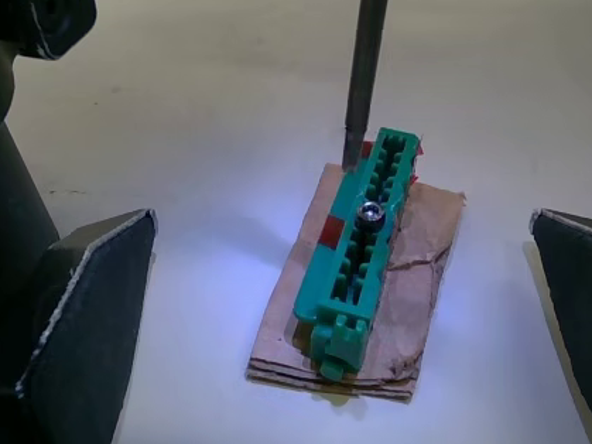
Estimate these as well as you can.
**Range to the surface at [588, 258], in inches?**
3.3

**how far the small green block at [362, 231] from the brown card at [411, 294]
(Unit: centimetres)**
1.5

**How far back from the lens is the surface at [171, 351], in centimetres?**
9.5

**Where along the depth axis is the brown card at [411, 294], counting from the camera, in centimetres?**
10.0

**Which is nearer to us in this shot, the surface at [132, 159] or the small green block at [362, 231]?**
small green block at [362, 231]

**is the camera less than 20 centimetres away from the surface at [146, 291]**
Yes

